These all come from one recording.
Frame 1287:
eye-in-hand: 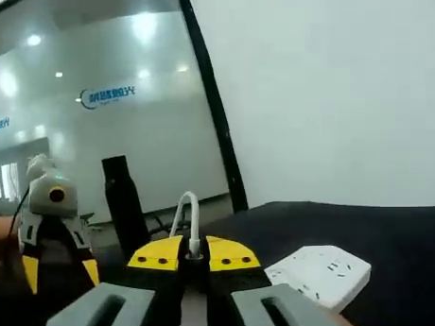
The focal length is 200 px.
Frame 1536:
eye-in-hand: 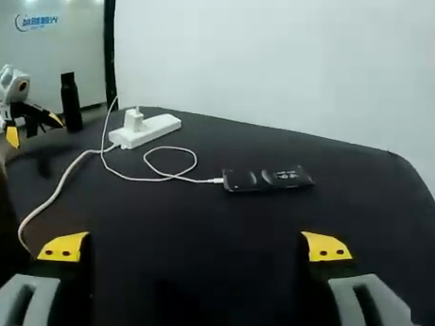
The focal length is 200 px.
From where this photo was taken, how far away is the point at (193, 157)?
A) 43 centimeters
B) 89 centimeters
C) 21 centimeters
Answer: A)
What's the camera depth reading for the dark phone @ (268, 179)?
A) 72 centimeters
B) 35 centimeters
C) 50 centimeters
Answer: B)
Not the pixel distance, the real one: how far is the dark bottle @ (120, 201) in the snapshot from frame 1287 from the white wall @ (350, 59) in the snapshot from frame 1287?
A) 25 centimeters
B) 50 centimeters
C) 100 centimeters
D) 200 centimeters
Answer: B)
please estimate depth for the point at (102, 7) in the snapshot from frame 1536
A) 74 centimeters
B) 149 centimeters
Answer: A)
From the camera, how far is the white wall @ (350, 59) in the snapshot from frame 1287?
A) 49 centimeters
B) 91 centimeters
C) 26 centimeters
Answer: C)
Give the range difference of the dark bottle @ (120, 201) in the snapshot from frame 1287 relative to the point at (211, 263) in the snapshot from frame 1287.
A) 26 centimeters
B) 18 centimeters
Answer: A)
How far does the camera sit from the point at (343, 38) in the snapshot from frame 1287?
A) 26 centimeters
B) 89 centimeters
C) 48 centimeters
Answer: A)
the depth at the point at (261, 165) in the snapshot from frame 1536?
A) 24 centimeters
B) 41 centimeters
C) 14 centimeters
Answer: B)
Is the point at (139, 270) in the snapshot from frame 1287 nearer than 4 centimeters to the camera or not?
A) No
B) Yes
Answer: A)
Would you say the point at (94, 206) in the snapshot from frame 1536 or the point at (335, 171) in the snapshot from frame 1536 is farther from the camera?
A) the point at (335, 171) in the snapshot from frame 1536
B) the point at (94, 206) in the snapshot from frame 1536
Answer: A)
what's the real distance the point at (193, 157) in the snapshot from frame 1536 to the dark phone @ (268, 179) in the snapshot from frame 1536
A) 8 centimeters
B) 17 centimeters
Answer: B)
